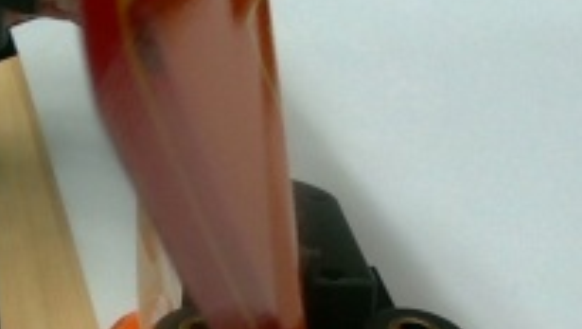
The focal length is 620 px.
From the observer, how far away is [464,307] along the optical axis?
282 millimetres

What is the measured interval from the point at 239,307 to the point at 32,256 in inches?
12.98

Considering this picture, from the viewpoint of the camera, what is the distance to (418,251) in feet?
1.01

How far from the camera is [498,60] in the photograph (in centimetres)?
41.6

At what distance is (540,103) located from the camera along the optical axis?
380mm

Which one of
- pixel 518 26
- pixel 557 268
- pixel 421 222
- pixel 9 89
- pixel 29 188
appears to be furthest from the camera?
pixel 9 89

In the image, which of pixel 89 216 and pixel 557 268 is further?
pixel 89 216

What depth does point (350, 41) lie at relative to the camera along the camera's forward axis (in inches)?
17.88

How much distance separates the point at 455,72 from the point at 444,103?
0.03m

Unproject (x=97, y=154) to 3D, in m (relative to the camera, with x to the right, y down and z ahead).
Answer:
(-0.126, -0.007, 0.391)

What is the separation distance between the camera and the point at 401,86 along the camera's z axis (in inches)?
16.06

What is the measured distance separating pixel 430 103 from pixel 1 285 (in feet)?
0.92

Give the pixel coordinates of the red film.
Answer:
(208, 148)

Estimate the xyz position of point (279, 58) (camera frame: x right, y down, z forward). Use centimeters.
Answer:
(-1.0, -7.5, 44.9)

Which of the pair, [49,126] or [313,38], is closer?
[49,126]

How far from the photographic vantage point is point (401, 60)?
0.43 meters

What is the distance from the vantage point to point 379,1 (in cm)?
48.9

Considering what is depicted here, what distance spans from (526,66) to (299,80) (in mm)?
141
